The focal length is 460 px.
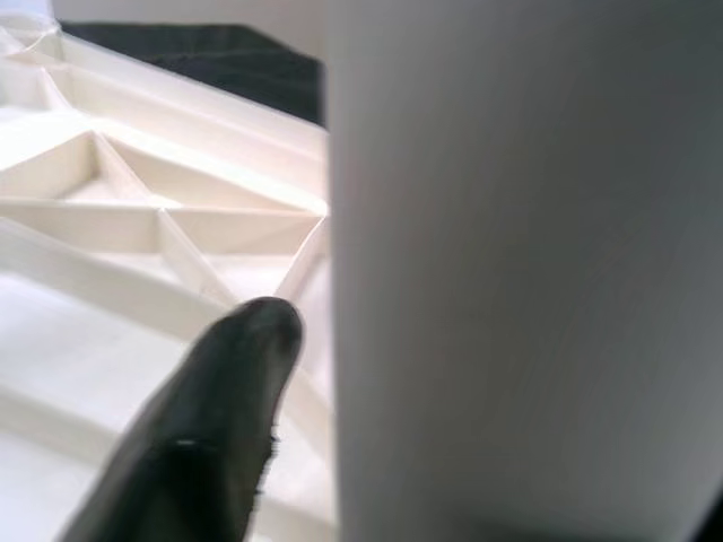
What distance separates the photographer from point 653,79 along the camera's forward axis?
55 mm

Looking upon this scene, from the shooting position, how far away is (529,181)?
6.4 cm

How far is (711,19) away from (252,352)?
87 mm

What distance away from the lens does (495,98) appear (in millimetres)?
63

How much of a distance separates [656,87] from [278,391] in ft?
0.231

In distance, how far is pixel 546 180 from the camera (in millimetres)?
64

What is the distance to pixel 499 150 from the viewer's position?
6.4 centimetres

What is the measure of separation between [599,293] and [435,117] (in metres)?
0.035

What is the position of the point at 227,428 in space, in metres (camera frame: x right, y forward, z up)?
(-0.019, 0.063, -0.023)

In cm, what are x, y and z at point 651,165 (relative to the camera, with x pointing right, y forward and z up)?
(3.8, 5.9, 1.3)

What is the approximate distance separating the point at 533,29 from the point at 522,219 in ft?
0.084

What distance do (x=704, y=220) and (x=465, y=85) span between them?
37 millimetres

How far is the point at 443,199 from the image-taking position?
2.70 inches

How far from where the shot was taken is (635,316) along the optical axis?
67mm

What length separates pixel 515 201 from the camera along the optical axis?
66 millimetres

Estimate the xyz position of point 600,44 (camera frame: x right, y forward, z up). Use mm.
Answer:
(30, 57, 28)

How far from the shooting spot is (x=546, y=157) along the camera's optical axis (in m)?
0.063
